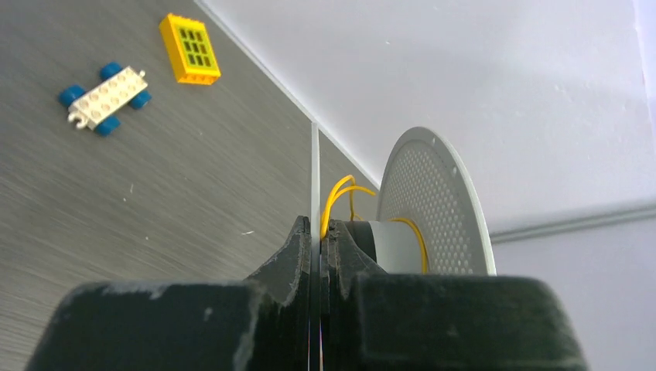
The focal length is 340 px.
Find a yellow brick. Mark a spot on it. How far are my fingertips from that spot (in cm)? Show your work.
Where the fingertips would meet: pixel (320, 227), depth ≈ 14.9 cm
Yellow brick: pixel (185, 36), depth ≈ 52.1 cm
Forward = object depth - fingertip depth = 52.1 - 14.9 = 37.2 cm
Right of the fingertips ≈ -22.1 cm
Down from the fingertips ≈ -25.4 cm
Distance = √(forward² + right² + down²) = √(37.2² + (-22.1)² + (-25.4)²) = 50.2 cm
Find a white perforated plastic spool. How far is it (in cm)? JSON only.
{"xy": [427, 187], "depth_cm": 17.7}
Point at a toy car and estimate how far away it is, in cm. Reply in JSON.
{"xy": [92, 106], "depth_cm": 39.3}
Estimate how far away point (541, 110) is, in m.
0.68
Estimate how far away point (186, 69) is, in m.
0.51
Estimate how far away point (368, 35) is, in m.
0.63
